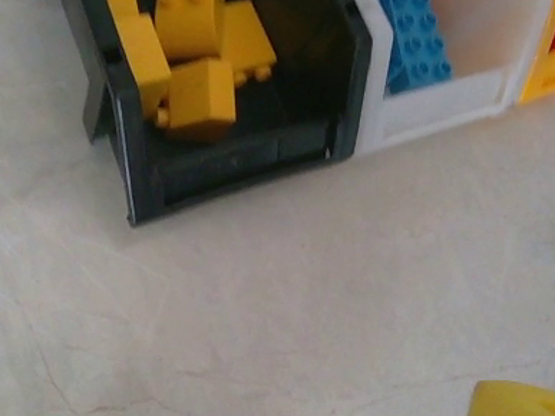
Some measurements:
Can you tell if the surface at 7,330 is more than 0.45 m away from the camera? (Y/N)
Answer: N
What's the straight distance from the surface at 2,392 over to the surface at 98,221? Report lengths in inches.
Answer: approx. 3.4 in
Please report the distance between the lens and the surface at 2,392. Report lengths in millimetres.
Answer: approx. 229 mm
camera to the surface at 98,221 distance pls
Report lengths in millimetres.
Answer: approx. 264 mm
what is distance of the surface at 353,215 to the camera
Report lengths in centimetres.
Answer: approx. 32.0 cm
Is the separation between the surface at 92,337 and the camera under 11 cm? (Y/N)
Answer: N
